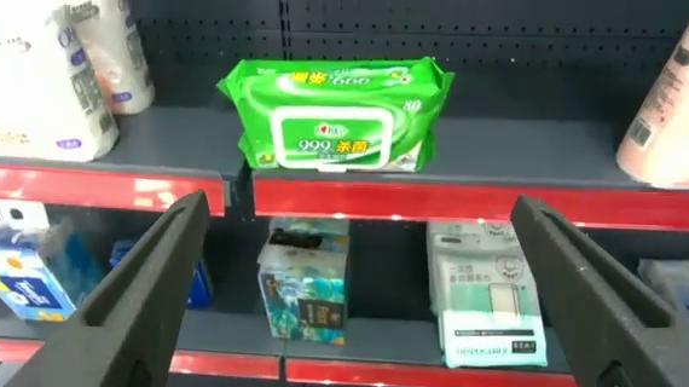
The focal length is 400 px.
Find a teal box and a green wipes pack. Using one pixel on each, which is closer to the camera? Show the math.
Teal box: pixel (36, 265), depth ≈ 64.5 cm
Green wipes pack: pixel (337, 115), depth ≈ 36.7 cm
Depths: 36.7 < 64.5
Closer: green wipes pack
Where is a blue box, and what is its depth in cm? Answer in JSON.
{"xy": [201, 296], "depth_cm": 75.4}
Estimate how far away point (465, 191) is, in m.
0.415
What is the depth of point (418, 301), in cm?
79.6
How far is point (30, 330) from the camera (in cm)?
76.5
